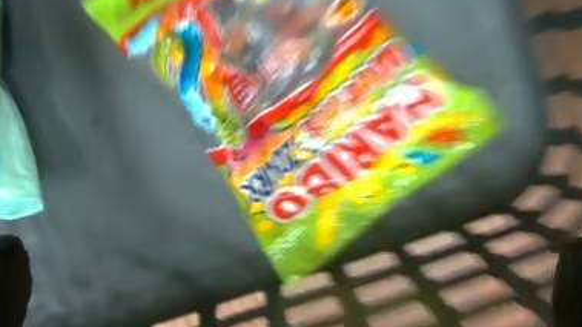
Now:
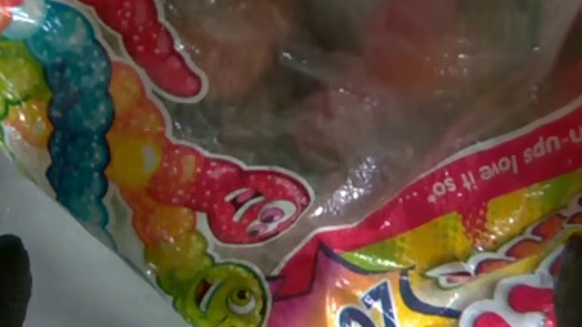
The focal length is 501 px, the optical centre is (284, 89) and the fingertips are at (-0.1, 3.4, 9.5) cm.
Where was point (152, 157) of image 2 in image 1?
[212, 67]
